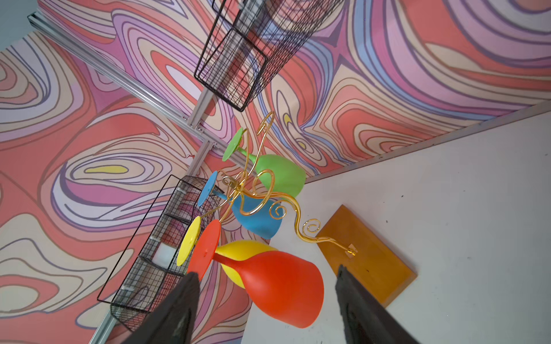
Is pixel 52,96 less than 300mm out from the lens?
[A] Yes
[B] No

B

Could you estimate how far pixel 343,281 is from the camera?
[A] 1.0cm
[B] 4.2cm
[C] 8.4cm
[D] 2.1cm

C

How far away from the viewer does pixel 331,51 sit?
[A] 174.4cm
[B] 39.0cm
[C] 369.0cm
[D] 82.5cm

B

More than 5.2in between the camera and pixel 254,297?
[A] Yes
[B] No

A

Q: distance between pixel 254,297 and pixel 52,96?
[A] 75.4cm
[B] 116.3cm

A

